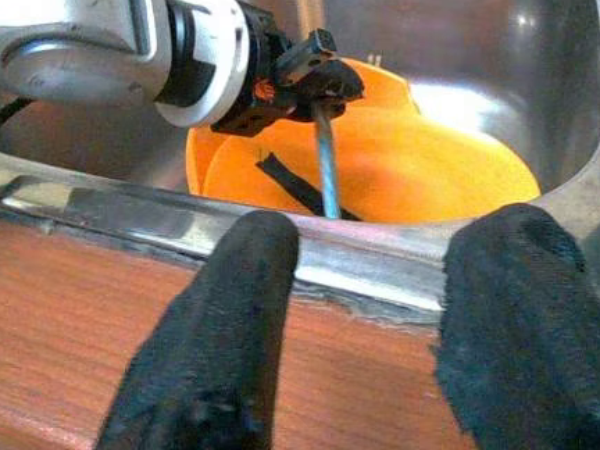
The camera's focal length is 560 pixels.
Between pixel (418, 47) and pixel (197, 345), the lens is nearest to pixel (197, 345).
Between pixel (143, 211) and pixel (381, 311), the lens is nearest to pixel (381, 311).
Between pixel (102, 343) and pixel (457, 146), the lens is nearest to pixel (102, 343).
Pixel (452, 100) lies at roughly fifty centimetres from the camera.
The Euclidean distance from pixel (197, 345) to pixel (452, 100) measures forty-eight centimetres.
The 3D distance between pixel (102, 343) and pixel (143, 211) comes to five centimetres.
